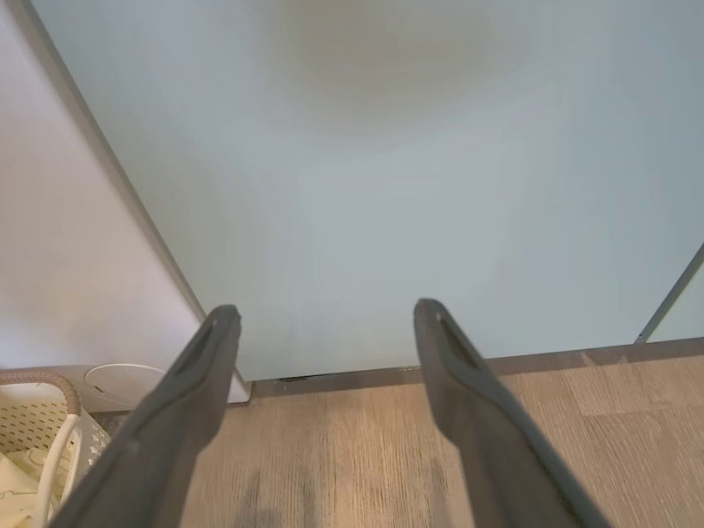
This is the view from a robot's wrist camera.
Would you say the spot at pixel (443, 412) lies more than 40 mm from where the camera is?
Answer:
Yes.
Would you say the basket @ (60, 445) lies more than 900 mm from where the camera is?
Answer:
No.
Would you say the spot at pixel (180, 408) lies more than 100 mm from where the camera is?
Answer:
No.
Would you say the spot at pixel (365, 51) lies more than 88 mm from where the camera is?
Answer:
Yes.
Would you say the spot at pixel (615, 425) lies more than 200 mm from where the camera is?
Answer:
Yes.
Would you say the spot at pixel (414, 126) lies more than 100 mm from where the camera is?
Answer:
Yes.
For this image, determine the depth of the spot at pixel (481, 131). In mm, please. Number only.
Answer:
251
